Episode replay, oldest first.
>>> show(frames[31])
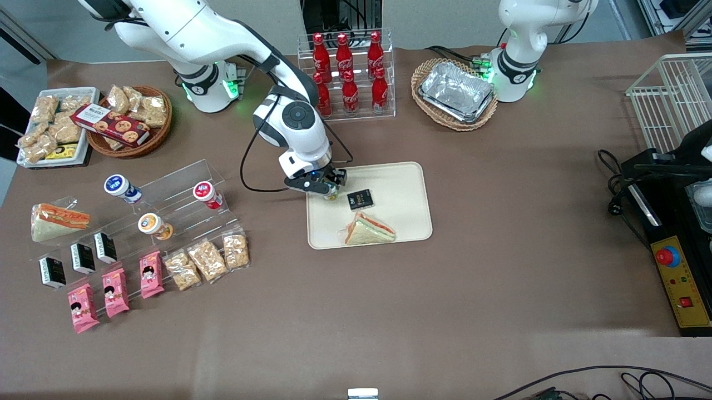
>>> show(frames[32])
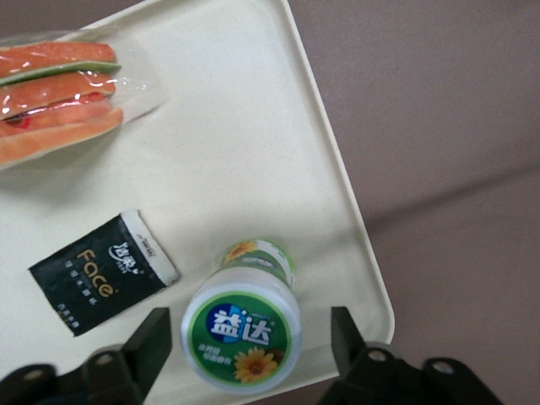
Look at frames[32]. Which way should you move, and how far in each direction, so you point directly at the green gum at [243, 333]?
Just 0.003m to the left and 0.000m down.

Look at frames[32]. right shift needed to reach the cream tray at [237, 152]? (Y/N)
N

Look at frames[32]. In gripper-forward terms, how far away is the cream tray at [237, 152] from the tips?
0.068m along the approach axis.

